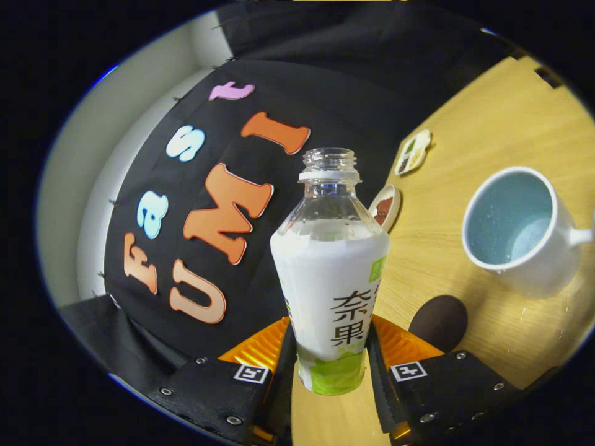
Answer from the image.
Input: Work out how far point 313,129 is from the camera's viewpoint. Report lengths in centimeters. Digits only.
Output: 75.7
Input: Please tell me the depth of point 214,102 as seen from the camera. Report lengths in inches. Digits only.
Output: 32.6
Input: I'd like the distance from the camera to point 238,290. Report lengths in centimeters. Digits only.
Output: 70.0
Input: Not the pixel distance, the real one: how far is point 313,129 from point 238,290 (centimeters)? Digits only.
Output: 78.0
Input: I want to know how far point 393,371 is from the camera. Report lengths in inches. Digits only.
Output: 2.3
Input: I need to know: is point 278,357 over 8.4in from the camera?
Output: No.
